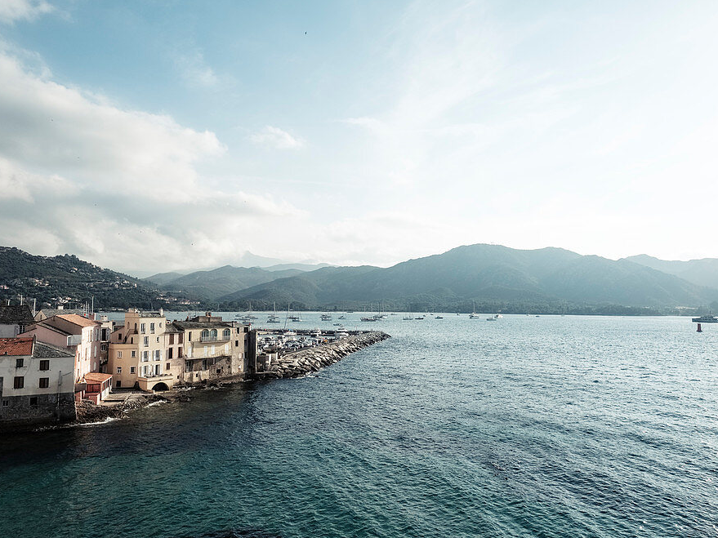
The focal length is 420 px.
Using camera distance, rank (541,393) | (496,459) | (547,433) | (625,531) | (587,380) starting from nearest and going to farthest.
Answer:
(625,531), (496,459), (547,433), (541,393), (587,380)

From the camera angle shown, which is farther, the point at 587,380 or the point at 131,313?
the point at 587,380

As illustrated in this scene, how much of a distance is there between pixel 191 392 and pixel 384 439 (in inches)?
1389

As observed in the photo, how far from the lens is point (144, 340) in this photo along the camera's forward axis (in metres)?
61.5

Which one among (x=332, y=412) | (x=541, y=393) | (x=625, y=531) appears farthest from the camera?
(x=541, y=393)

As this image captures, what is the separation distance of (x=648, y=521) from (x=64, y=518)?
38.4m

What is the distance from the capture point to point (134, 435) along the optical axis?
44.0m

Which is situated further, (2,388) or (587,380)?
(587,380)

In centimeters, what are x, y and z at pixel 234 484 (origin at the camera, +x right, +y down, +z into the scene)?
(-977, 1710, 3313)

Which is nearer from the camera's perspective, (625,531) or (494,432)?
(625,531)

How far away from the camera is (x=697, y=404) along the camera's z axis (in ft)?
194

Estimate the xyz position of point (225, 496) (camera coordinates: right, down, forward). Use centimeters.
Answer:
(-984, 1695, 3109)

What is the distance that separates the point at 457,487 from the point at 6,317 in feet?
231

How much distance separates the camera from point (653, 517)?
27.8 metres

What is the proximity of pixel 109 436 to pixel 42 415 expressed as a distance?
28.9 feet

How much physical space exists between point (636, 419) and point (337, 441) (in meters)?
37.8

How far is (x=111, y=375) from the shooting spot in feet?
200

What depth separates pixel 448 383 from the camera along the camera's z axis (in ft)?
247

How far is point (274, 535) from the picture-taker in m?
26.1

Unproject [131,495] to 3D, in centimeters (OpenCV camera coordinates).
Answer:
(-1674, 1672, 3099)

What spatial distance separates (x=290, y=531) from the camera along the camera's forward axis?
26.6m

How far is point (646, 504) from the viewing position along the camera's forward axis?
2967 centimetres

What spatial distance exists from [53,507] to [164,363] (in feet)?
120
